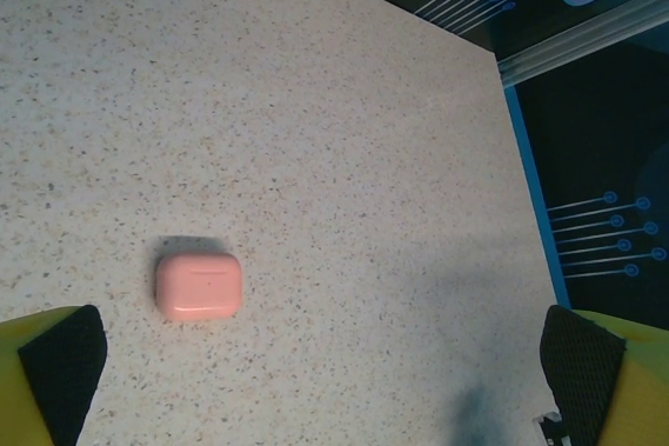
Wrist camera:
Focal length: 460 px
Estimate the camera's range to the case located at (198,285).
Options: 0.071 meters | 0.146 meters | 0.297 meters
0.297 meters
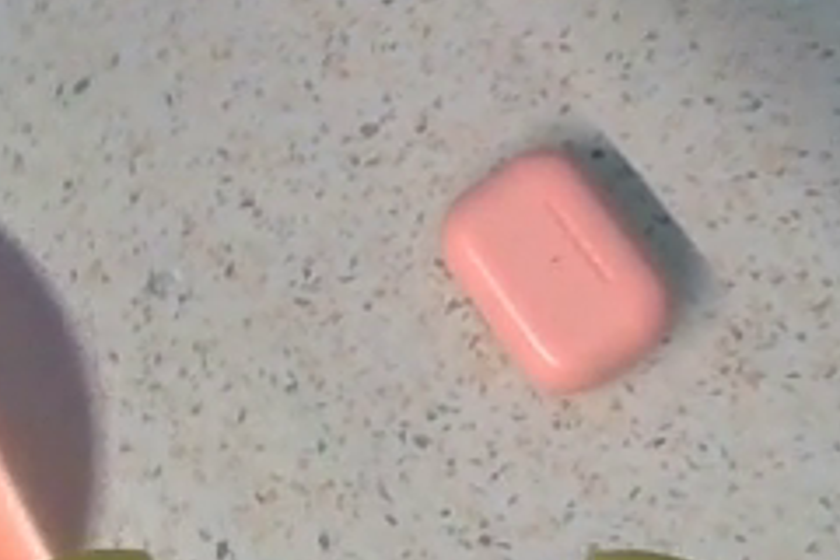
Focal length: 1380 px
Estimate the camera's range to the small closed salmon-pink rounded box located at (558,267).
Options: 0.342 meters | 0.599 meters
0.342 meters
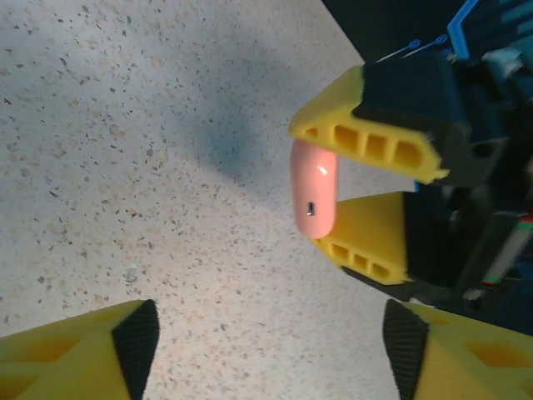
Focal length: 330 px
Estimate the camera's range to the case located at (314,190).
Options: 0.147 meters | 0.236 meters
0.147 meters
